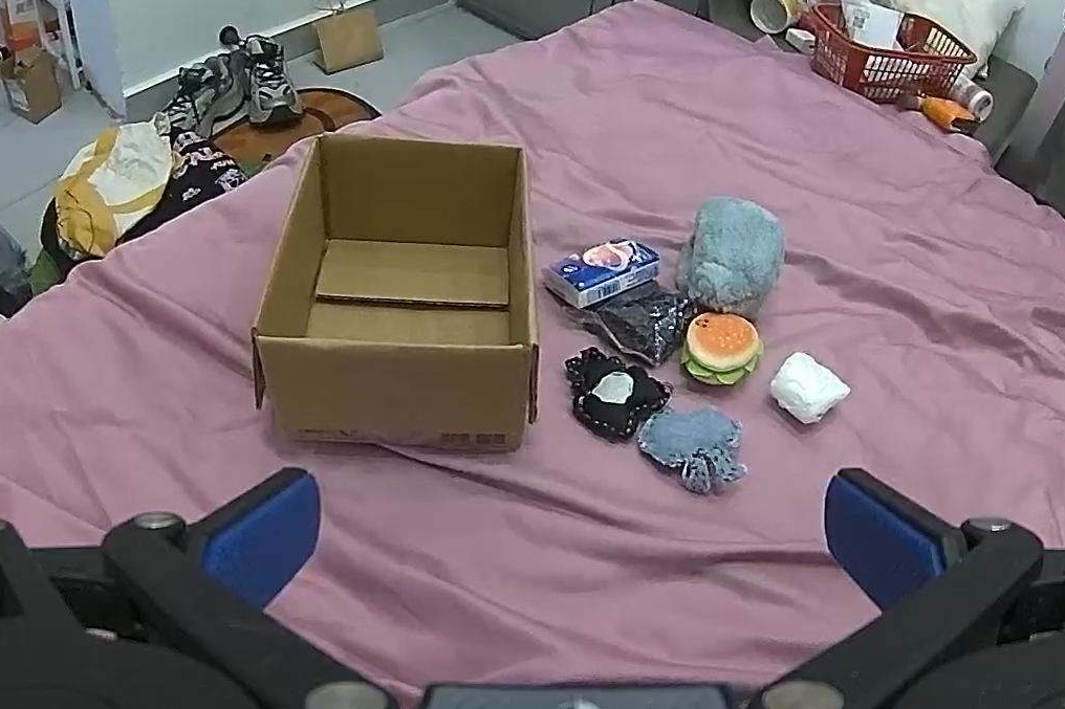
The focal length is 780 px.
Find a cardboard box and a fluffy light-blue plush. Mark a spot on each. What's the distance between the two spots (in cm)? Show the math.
Cardboard box: pixel (440, 296), depth ≈ 52.8 cm
Fluffy light-blue plush: pixel (732, 255), depth ≈ 51.5 cm
Difference across the image ≈ 19.9 cm
Depth difference = 52.8 - 51.5 = 1.3 cm
Distance = √(difference across the image² + depth difference²) = √(19.9² + 1.3²) = 19.9 cm
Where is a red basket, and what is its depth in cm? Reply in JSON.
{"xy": [930, 56], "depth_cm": 81.3}
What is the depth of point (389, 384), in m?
0.397
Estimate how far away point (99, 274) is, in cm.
49.6
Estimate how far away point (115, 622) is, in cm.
7.7
